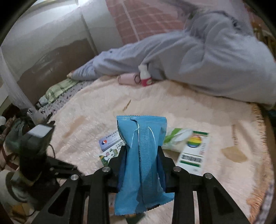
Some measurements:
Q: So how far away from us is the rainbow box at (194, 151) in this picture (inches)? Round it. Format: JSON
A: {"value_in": 7}
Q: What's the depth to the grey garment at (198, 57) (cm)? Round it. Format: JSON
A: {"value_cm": 23}
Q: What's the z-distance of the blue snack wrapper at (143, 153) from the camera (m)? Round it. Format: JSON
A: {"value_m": 0.10}
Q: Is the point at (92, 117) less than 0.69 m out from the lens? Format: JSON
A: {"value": true}
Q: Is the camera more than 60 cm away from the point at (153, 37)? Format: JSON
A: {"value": false}
